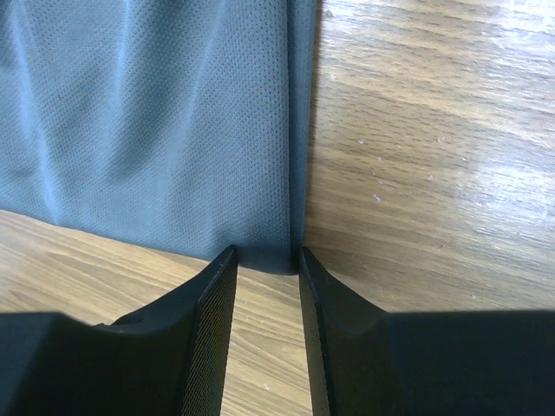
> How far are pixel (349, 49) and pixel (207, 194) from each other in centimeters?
8.0 cm
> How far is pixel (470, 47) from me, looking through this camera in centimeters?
9.6 cm
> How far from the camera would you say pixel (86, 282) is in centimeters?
23.1 cm
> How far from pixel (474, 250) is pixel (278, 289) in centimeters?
8.8 cm
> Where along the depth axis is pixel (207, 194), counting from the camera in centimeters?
14.7 cm
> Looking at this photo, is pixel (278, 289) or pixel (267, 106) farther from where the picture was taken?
pixel (278, 289)
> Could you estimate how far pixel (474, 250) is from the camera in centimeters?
12.3 cm
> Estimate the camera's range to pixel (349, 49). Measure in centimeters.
10.7 cm
